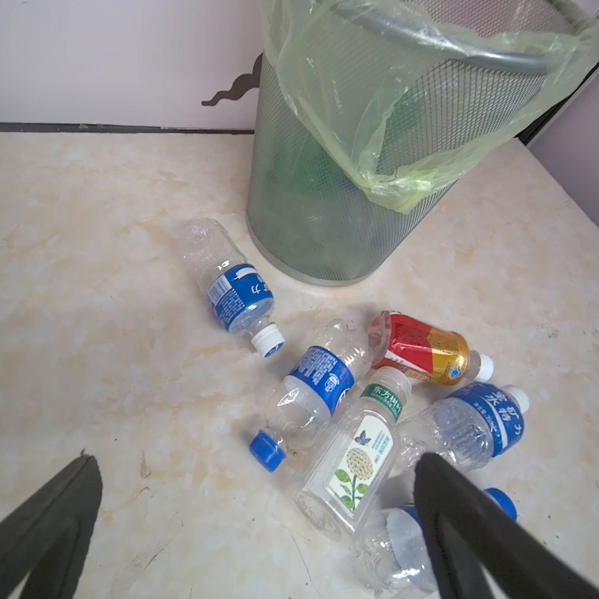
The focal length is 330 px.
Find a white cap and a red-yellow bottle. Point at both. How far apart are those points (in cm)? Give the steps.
White cap: at (266, 340), depth: about 34.2 cm
Red-yellow bottle: at (430, 352), depth: about 35.4 cm
Gap across the image: about 17.3 cm
Depth gap = 35.4 - 34.2 = 1.2 cm
Straight-line distance = sqrt(gap across the image^2 + depth gap^2) = sqrt(17.3^2 + 1.2^2) = 17.3 cm
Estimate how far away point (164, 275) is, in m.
0.409
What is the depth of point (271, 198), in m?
0.379
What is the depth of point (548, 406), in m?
0.408
